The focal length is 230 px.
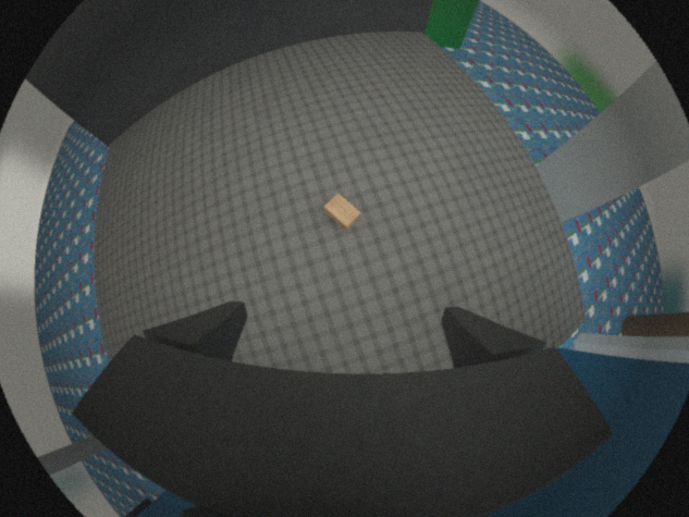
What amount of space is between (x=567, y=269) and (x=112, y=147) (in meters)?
1.360

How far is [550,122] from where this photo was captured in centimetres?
118.4

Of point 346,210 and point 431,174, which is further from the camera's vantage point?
point 431,174

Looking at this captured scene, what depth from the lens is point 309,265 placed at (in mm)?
349

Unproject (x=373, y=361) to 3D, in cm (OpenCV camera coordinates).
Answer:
(4.5, 15.8, 32.3)

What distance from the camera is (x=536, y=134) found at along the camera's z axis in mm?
1146

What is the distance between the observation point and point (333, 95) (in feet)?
1.344

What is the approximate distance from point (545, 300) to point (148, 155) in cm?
99.3

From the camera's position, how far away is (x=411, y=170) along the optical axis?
375mm

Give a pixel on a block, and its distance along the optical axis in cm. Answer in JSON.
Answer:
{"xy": [342, 211], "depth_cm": 33.9}

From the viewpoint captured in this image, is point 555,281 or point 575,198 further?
point 575,198

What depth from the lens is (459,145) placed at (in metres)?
0.386

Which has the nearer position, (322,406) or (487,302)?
(322,406)

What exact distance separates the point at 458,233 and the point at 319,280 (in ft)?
0.803

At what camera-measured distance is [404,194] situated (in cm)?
36.7

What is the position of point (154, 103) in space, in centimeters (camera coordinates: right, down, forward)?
(-59.9, -48.4, 42.0)

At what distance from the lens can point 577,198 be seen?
2.533 ft

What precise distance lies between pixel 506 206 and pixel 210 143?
24.78 inches
